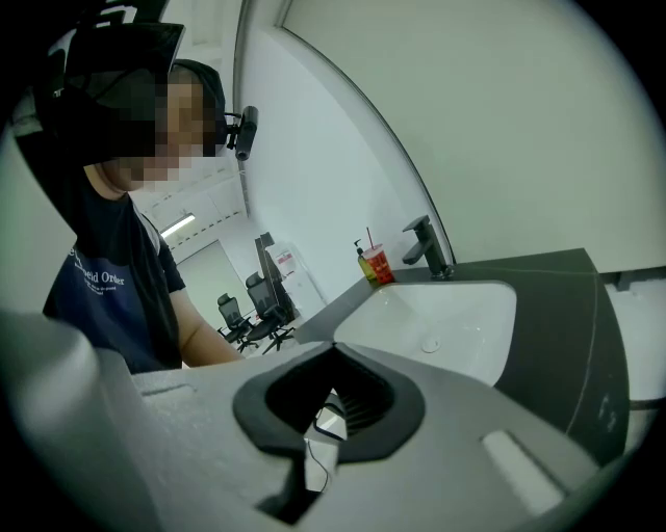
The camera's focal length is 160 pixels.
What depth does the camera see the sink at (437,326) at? roughly 387 mm
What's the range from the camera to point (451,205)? roughly 503 mm
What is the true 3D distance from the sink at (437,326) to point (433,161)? roughly 572 mm
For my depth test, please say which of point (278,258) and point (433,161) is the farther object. point (278,258)
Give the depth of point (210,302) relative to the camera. roughly 3243 mm
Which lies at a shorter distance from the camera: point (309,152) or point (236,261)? point (309,152)
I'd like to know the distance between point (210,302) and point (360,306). roughly 4219 mm
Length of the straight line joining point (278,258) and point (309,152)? roughly 1332 mm
